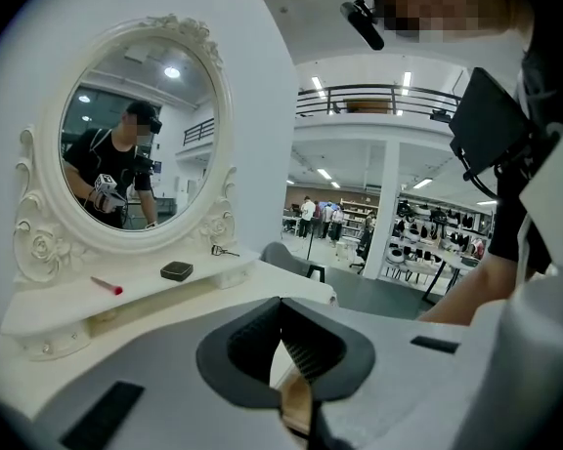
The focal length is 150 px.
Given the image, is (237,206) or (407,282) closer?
(237,206)

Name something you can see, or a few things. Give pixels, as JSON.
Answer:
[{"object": "oval mirror", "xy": [138, 144]}]

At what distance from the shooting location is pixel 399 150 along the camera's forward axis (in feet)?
6.147

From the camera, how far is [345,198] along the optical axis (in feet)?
15.592

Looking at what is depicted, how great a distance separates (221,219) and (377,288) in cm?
258.1

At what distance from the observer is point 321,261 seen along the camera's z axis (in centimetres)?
348.5

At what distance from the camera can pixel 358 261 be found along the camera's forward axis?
3.527 m

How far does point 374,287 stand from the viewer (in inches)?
81.95

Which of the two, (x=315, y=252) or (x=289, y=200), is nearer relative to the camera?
(x=315, y=252)

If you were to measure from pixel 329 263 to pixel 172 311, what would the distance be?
11.701ft

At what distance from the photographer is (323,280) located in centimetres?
106.3

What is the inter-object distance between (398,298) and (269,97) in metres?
2.797

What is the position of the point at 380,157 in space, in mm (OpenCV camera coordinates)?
(2192, -1489, 2759)

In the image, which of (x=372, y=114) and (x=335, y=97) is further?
(x=335, y=97)

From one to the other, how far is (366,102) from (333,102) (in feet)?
2.093

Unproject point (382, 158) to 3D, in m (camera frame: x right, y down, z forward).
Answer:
(2.246, -1.474, 2.763)

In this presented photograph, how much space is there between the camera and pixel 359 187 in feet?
14.850

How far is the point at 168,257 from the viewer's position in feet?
1.158
